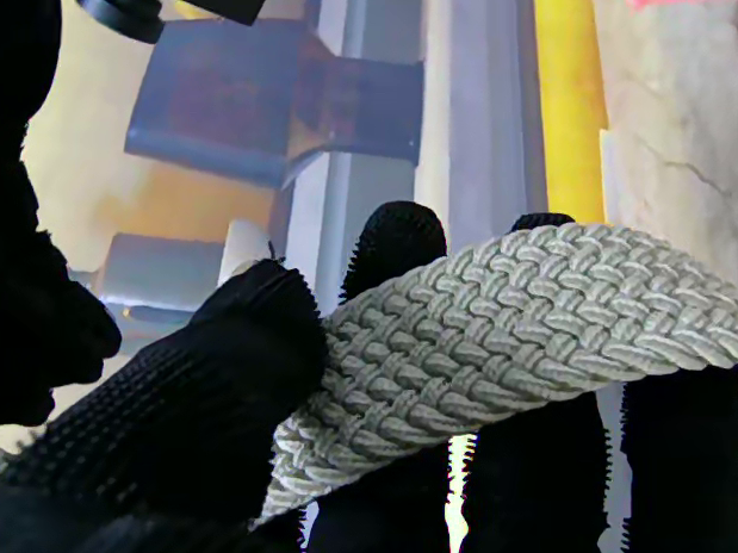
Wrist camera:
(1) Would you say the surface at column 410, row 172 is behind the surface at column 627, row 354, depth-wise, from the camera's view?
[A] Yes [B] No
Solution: A
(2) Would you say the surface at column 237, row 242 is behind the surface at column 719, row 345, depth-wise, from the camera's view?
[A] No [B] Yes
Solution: B
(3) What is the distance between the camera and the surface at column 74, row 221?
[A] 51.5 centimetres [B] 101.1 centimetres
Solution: A
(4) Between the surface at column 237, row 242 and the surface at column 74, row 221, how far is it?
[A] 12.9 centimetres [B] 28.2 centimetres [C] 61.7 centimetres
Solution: A
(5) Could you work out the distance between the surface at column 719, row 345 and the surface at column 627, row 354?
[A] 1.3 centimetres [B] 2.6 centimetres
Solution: A
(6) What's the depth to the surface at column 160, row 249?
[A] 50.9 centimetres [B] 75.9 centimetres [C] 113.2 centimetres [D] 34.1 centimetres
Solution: A
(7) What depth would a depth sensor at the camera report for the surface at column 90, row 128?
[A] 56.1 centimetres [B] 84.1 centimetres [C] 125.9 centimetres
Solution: A
